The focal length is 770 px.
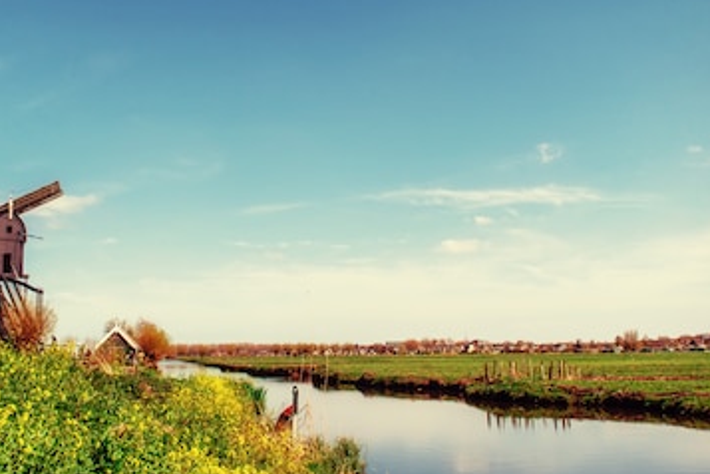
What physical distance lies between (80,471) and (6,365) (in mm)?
7080

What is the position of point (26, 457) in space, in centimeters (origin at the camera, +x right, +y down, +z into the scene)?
(-456, 307, 1037)

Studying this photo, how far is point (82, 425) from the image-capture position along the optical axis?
13.7 m

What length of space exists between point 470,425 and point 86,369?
92.0 ft

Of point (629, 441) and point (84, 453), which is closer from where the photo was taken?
point (84, 453)

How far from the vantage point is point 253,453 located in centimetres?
2086

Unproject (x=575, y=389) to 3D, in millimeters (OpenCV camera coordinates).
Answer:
(15553, 10850, 57652)

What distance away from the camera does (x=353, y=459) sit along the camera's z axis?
28341 millimetres

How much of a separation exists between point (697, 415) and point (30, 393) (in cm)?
4408

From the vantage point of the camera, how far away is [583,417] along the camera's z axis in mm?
49522

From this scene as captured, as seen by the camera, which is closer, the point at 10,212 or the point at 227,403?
the point at 227,403

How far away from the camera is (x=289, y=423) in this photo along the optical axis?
31.2 metres

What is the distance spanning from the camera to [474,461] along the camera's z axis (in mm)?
33750

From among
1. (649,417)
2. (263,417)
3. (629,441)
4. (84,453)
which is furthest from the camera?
(649,417)

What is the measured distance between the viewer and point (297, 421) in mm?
33445

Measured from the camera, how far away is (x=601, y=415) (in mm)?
50301

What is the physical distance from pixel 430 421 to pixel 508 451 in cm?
1181

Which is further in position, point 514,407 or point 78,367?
point 514,407

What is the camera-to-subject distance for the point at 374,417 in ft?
163

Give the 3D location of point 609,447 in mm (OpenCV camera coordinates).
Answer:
(11685, 9745, 37848)

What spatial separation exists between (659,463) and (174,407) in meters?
21.8

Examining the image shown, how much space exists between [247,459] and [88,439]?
7528 mm

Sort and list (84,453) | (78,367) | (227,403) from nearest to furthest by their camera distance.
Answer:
(84,453) < (78,367) < (227,403)
